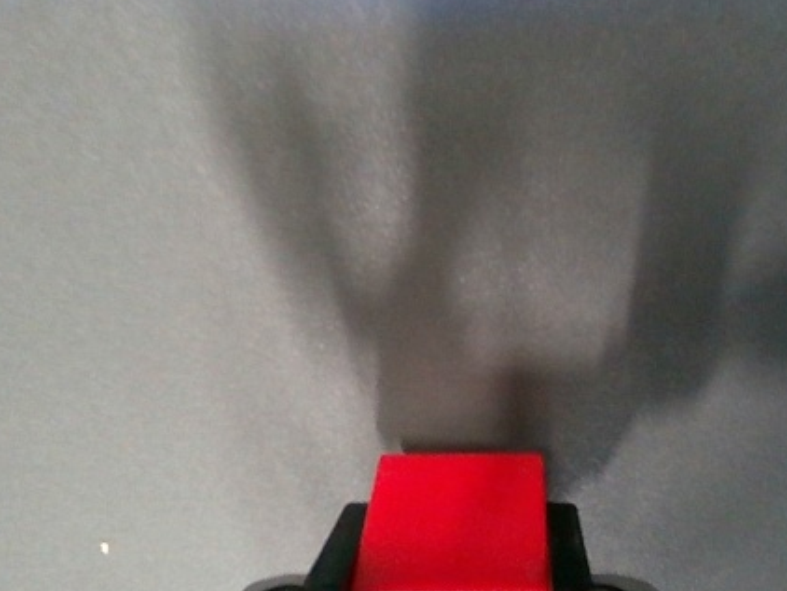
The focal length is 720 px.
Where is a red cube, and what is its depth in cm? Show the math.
Location: (455, 567)
Opposite edges: (353, 580), (551, 580)
Span in pixels = 551 - 353 = 198 px
Real span ≈ 3.5 cm
Distance = focal length * real span / span in pixels = 720 * 3.5 / 198 = 12.7 cm
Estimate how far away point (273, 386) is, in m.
0.155
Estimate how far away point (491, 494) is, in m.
0.141
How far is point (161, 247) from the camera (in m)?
0.136
